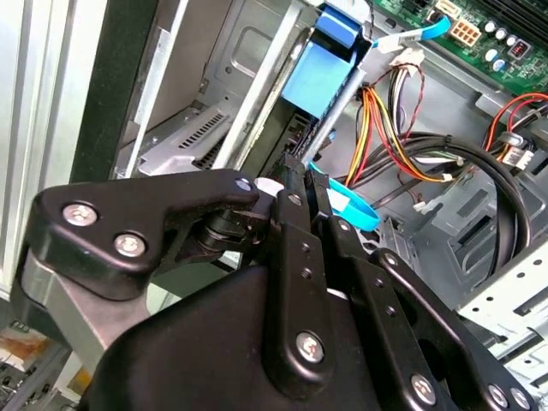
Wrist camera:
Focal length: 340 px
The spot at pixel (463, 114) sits 28.5 centimeters from the camera.
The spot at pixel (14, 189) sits 41.4 centimeters from the camera.
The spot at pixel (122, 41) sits 13.4 centimeters from the camera.
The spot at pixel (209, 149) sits 23.9 centimeters from the camera.
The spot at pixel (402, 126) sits 26.4 centimeters from the camera.
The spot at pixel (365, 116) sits 23.8 centimeters from the camera.
